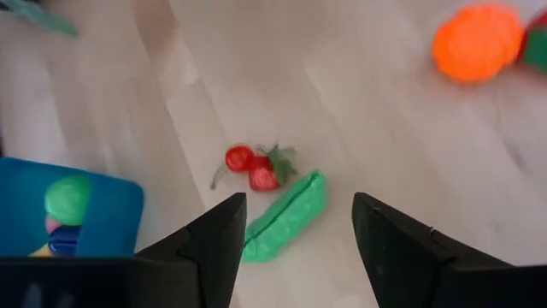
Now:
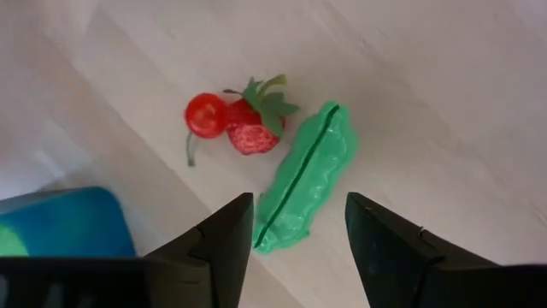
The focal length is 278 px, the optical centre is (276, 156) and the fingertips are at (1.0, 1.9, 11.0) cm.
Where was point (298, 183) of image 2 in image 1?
[280, 216]
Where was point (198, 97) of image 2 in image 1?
[240, 146]
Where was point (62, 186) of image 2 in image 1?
[108, 172]
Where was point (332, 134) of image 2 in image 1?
[312, 188]
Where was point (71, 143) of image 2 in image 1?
[133, 145]
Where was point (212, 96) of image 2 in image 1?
[248, 148]
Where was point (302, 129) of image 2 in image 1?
[293, 185]
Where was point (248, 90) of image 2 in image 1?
[271, 152]
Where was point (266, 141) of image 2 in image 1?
[271, 184]
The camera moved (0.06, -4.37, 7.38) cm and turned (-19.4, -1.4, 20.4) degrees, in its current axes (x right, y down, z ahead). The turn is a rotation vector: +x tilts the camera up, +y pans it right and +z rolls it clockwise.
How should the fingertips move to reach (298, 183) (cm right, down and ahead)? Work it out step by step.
In image 1: (280, 216)
Lens distortion: small
With the camera's turn undone = (280, 216) rotated by (19.4, 1.4, -20.4) degrees = (290, 116)
Shift in y = 116 - 183 = -67 px
Pixels from centre = 116 - 156 = -40 px
Depth = (focal length * move down - pixels from centre * move ahead) / shift = (278 * (-4.37) - (-40) * 7.38) / (-67) = (-1214.86 - (-295.2)) / (-67) = -919.66 / (-67) = 13.7 cm
Right of the camera = (x - centre x) * depth / focal length = (298 - 276) * 13.7 / 278 = 1.1 cm
Down from the camera = (y - centre y) * depth / focal length = (183 - 156) * 13.7 / 278 = 1.3 cm
Offset = (right, down, depth) - fingertips = (1.1, 1.3, 13.7) - (1.0, 1.9, 11.0) = (0.1, -0.6, 2.7) cm
If I closed now, would that point be between the fingertips? no
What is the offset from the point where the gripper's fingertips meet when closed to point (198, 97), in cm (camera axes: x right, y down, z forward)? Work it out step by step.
In image 1: (240, 146)
Lens distortion: small
With the camera's turn undone = (240, 146) rotated by (19.4, 1.4, -20.4) degrees = (226, 62)
Shift in y = 62 - 97 = -35 px
Pixels from centre = 62 - 156 = -94 px
Depth = (focal length * move down - pixels from centre * move ahead) / shift = (278 * (-4.37) - (-94) * 7.38) / (-35) = (-1214.86 - (-693.72)) / (-35) = -521.14 / (-35) = 14.9 cm
Right of the camera = (x - centre x) * depth / focal length = (198 - 276) * 14.9 / 278 = -4.2 cm
Down from the camera = (y - centre y) * depth / focal length = (97 - 156) * 14.9 / 278 = -3.2 cm
Offset = (right, down, depth) - fingertips = (-4.2, -3.2, 14.9) - (1.0, 1.9, 11.0) = (-5.2, -5.1, 3.9) cm
If I closed now, would that point be between the fingertips? no
